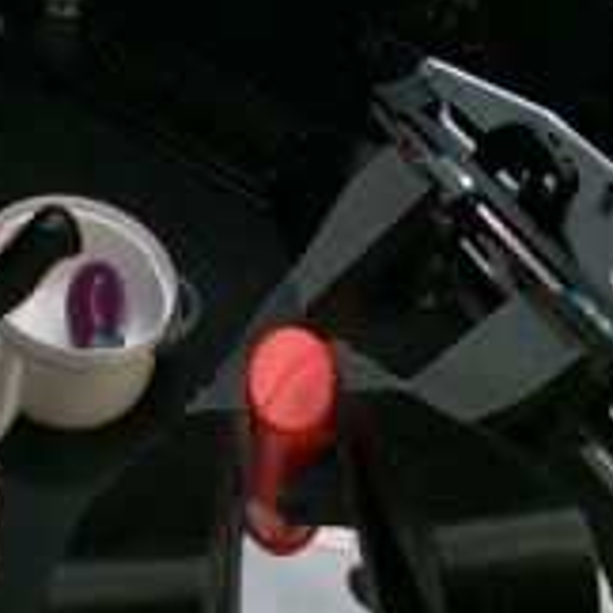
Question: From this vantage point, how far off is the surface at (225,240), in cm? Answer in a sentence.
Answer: From the viewpoint of this photo, the surface at (225,240) is 48.7 cm away.

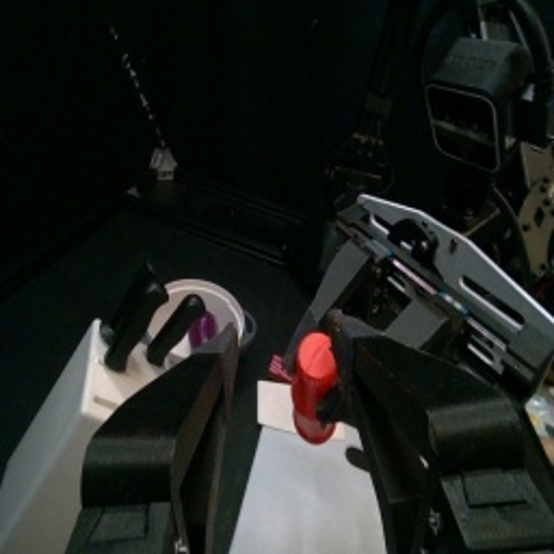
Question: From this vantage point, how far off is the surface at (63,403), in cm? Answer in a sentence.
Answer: From the viewpoint of this photo, the surface at (63,403) is 21.6 cm away.

